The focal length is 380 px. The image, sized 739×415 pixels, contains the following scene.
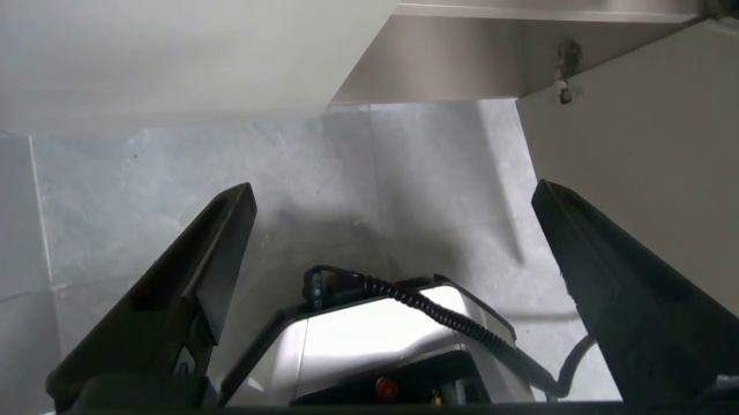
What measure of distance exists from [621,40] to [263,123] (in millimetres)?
555

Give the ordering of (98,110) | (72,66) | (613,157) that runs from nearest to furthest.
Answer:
(72,66)
(98,110)
(613,157)

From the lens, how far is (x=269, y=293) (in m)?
0.690

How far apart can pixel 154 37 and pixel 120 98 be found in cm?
15.7

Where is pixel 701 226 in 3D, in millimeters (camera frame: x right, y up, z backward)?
(419, -21, -469)

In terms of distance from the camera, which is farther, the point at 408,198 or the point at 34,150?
the point at 408,198

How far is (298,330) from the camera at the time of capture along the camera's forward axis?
0.458 meters

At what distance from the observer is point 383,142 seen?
740mm

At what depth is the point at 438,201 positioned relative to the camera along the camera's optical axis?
0.782 meters

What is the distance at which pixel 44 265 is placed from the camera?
569mm

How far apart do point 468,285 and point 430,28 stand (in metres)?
0.521

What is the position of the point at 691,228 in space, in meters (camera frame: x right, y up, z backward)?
(0.417, -0.024, -0.481)

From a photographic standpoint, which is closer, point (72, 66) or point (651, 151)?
point (72, 66)

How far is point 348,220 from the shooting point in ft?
2.381

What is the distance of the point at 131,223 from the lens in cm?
60.9

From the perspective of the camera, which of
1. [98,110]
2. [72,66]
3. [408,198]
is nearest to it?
[72,66]

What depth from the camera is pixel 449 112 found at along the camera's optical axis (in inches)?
30.56

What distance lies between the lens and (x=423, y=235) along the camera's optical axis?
77.7cm

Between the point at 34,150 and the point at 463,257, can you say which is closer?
the point at 34,150

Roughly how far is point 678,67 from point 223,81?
51.6 cm

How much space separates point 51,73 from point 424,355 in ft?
1.646

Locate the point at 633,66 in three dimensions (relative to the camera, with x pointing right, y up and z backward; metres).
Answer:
(0.345, 0.188, -0.486)

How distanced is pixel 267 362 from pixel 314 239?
28.5 cm
